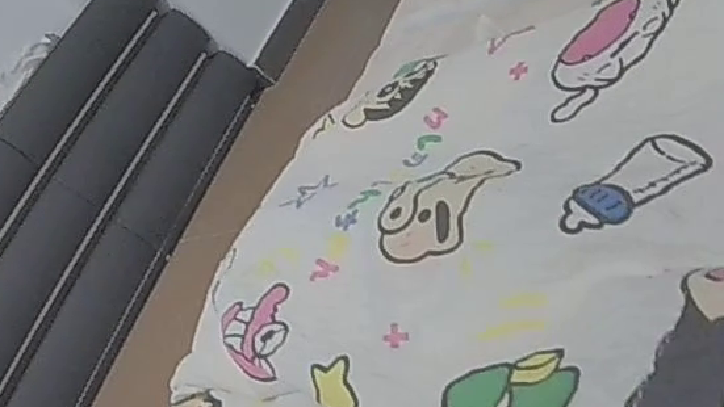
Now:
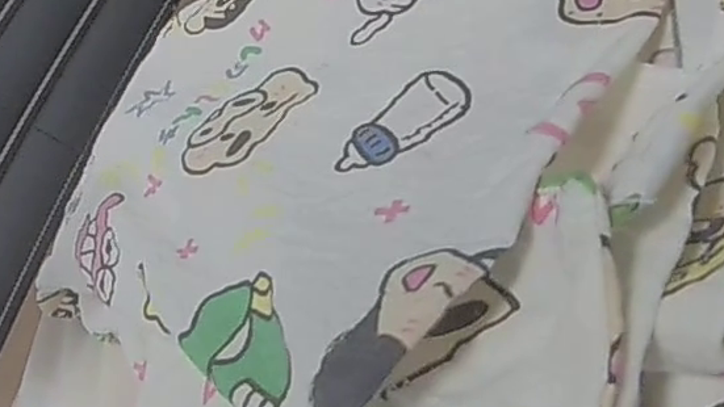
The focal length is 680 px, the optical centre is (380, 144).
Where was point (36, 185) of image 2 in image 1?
[114, 280]
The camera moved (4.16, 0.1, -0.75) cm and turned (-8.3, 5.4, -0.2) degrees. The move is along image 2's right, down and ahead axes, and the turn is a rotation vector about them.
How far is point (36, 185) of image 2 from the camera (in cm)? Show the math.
Match in image 1: (114, 280)
Lens distortion: too large to triangulate
Depth by eye ≈ 155.7 cm
